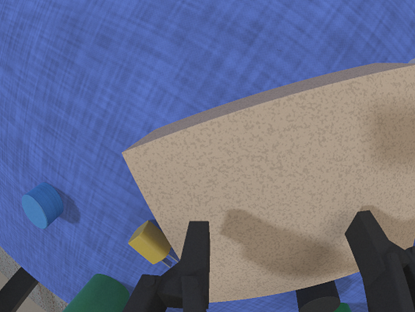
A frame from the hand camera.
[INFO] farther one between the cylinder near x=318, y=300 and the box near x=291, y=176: the cylinder
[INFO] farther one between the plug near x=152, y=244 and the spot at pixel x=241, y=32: the plug near x=152, y=244
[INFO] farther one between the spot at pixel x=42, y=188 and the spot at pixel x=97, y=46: the spot at pixel x=42, y=188
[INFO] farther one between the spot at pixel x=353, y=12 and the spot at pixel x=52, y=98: the spot at pixel x=52, y=98
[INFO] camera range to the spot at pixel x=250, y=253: 11.8 cm
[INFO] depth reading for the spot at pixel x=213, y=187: 10.6 cm
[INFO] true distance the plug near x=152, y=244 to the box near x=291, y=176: 12.4 cm
